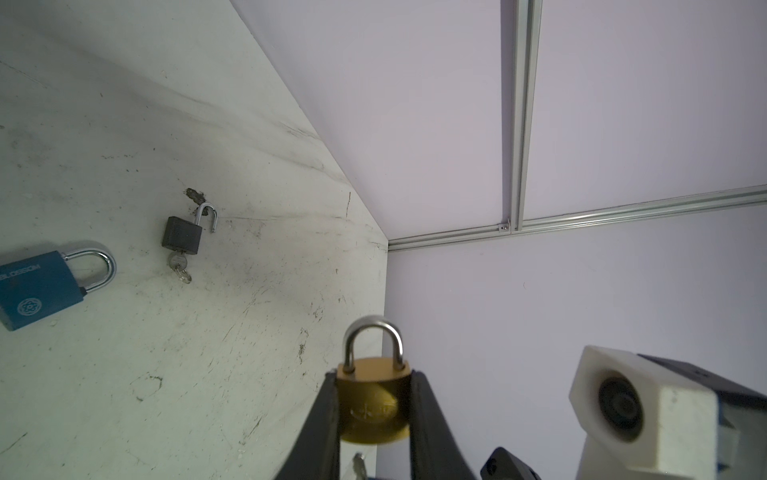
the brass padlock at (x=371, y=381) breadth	2.4 centimetres
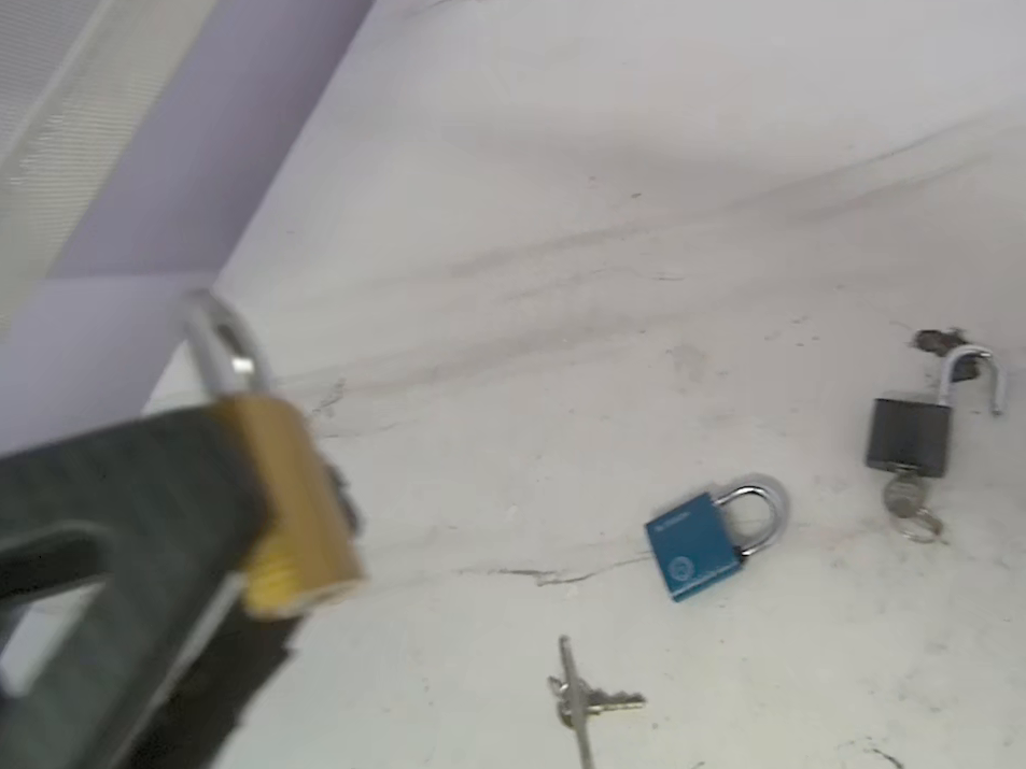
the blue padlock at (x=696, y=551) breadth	3.6 centimetres
